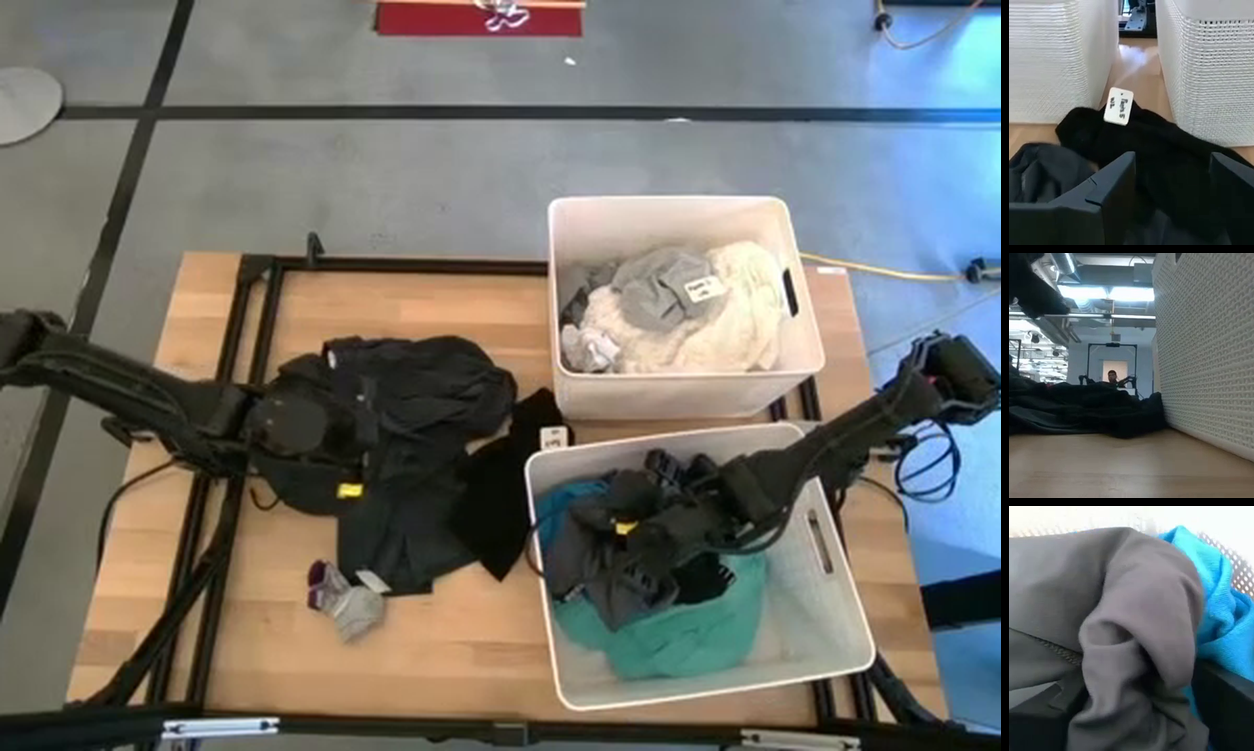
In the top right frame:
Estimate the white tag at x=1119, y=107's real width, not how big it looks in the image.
Approx. 0.036 m.

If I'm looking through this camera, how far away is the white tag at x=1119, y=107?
Approx. 0.319 m.

